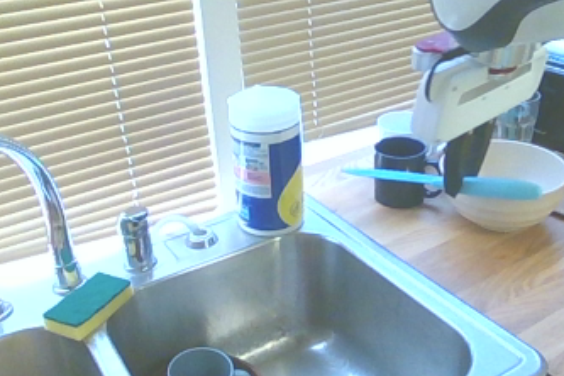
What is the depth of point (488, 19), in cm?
51.8
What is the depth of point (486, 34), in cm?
52.8
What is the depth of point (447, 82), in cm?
64.6
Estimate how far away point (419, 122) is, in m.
0.674
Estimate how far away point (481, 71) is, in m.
0.677
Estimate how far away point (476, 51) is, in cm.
55.7
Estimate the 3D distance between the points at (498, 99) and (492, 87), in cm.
2.5
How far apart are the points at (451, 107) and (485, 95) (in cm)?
5.9
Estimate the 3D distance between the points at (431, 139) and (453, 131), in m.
0.031
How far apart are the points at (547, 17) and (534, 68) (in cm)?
23.7
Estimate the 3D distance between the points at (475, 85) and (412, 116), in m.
0.073
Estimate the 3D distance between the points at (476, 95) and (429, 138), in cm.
7.2
